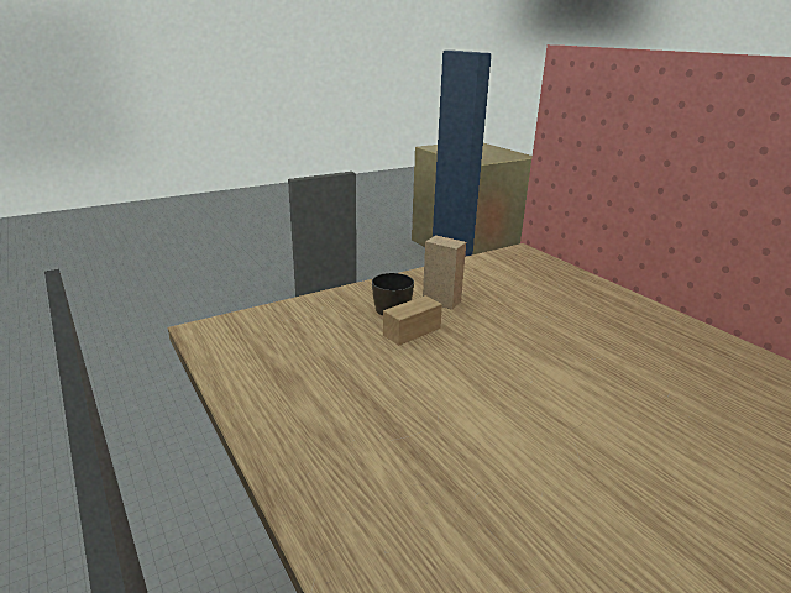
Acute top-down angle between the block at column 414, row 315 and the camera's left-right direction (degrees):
39
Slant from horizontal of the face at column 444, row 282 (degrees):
90
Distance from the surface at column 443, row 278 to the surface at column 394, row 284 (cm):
9.8
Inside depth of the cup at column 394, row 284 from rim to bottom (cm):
5.5
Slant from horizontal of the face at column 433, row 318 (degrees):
90
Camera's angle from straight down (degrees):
64
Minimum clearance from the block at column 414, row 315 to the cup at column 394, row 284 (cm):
2.9
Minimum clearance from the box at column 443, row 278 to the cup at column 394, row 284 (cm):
3.1
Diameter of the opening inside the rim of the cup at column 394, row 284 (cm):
7.7
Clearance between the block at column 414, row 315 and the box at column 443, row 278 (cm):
6.5
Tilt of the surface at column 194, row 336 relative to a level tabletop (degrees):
0
